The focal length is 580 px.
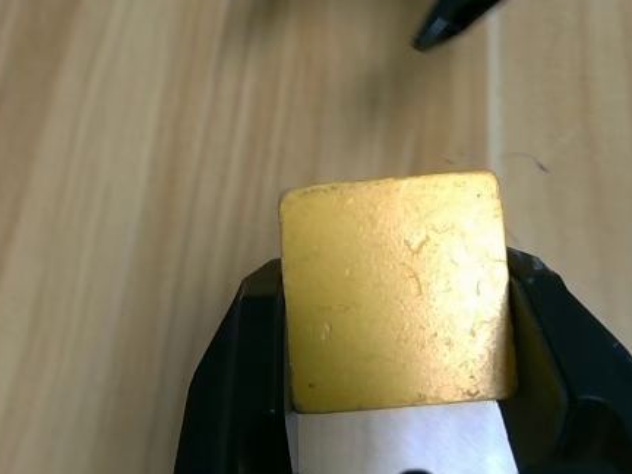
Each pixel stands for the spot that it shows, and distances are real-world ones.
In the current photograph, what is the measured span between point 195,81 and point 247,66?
2.7 centimetres

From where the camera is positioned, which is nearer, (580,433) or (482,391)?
(580,433)

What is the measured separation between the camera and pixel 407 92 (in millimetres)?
284

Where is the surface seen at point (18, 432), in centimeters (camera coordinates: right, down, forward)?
(-11.9, 7.8, 22.7)

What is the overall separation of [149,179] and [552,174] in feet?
0.609

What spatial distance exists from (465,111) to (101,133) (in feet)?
0.573

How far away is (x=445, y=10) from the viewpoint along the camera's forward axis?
180 mm

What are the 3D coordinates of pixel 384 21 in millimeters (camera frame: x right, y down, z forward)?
(35, -111, 299)

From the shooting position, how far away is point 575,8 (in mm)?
301

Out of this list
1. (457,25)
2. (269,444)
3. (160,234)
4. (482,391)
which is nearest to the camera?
(269,444)

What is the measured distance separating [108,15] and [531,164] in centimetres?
22.5

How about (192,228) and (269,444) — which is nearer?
(269,444)

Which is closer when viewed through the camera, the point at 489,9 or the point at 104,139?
the point at 489,9

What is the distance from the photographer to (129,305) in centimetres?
24.6

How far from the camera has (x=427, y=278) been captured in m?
0.108

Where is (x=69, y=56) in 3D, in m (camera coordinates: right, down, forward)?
(-0.124, -0.091, 0.291)

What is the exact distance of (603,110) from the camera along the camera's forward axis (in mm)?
280

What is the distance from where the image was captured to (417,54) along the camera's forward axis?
291 millimetres

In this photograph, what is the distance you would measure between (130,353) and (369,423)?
0.334 feet

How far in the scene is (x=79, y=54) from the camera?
29.2 centimetres

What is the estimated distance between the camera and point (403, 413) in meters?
0.231

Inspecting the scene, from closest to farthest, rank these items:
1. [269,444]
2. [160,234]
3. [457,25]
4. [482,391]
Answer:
[269,444] → [482,391] → [457,25] → [160,234]

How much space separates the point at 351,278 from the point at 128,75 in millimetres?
223
